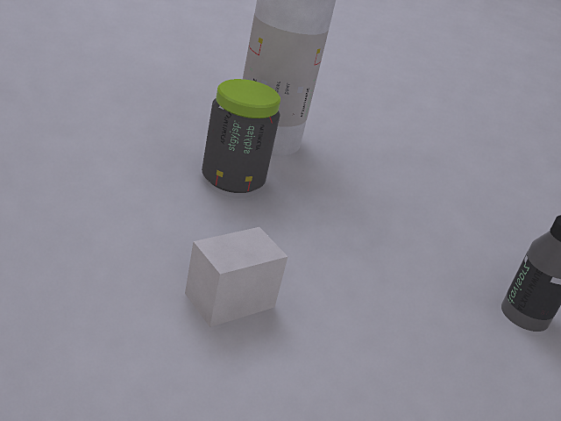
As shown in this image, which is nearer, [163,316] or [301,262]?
[163,316]

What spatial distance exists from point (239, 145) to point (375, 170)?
22.1 cm

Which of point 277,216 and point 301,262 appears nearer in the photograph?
point 301,262

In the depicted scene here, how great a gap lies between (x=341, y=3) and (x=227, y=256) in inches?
42.25

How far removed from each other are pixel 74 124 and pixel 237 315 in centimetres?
35.7

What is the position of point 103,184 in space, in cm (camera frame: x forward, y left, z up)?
(69.1, 18.3, 2.7)

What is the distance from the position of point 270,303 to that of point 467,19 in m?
1.23

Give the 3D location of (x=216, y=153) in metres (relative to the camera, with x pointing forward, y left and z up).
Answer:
(0.705, 0.068, 0.060)

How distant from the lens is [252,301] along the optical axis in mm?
561

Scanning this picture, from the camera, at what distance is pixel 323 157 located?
33.13 inches

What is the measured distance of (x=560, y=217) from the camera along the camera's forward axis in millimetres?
600

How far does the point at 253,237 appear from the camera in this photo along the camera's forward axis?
0.57 meters

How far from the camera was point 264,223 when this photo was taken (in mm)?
691

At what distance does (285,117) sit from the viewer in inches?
31.18

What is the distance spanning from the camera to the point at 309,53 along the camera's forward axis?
0.76 m

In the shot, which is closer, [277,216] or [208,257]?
[208,257]

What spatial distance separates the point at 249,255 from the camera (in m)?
0.55
